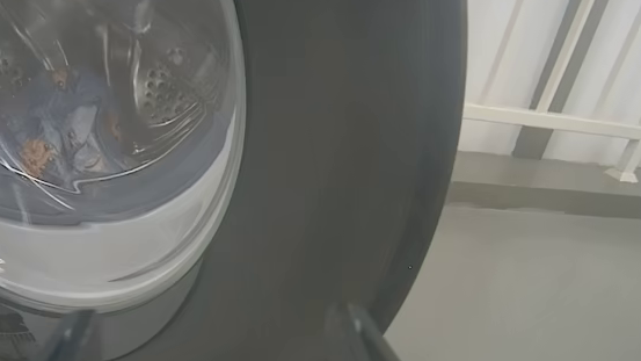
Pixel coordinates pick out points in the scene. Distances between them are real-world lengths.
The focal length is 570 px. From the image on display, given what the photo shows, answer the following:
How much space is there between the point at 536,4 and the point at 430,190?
58.79 inches

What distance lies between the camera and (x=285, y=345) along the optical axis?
0.26 meters

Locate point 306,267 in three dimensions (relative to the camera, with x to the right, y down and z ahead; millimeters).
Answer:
(-6, 38, 240)

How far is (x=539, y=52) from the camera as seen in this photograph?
1.63 m

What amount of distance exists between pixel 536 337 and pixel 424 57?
930mm

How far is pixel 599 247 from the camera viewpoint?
146.6 cm

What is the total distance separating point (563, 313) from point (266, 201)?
1.03 metres

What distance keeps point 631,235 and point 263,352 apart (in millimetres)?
1562

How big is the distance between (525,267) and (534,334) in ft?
0.90

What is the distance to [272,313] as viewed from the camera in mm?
257

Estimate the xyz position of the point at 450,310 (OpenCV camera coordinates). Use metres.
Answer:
(0.229, 0.236, 1.040)

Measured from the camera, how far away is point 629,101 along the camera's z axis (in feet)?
5.78

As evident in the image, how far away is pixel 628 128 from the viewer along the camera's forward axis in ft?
5.79

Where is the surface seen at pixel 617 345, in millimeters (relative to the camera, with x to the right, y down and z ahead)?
(519, 294, 1057)

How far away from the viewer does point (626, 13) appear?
5.384ft

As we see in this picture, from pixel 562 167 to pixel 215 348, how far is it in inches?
68.24

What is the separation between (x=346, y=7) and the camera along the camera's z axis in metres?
0.21

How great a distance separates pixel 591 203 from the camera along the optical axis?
1696 millimetres
